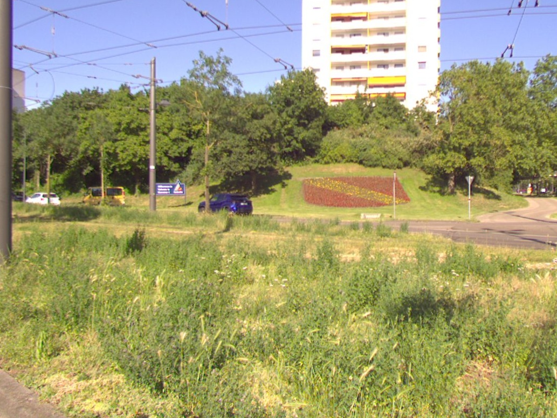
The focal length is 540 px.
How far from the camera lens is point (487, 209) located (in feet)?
147

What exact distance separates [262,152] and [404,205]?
12555 mm

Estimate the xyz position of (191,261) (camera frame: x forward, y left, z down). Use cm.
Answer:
(740, 115, 67)

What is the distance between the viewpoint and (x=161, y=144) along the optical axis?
180 ft

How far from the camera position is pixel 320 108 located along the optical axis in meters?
52.5

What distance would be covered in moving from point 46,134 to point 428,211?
28.3m

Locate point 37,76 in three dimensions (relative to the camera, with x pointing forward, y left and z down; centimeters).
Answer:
(2540, 1087, -588)

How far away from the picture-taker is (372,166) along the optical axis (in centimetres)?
5259

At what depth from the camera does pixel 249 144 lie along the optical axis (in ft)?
149

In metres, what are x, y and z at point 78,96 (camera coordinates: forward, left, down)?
(65.86, 23.45, -13.02)

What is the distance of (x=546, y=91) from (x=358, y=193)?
38.9 m

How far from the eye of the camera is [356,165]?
5386 cm

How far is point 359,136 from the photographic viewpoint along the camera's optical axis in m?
55.6

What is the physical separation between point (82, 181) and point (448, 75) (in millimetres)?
44325

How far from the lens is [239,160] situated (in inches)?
1714

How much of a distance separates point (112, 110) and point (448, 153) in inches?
1343

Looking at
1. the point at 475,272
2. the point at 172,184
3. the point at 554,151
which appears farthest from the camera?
the point at 554,151

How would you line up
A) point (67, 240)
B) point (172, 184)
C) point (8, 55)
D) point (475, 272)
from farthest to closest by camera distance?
point (172, 184) → point (67, 240) → point (475, 272) → point (8, 55)

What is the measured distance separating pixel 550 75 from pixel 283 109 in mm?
42273

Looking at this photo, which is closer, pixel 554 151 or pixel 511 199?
pixel 511 199

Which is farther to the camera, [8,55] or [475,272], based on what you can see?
[475,272]

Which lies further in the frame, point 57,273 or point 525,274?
point 525,274

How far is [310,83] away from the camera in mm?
52226
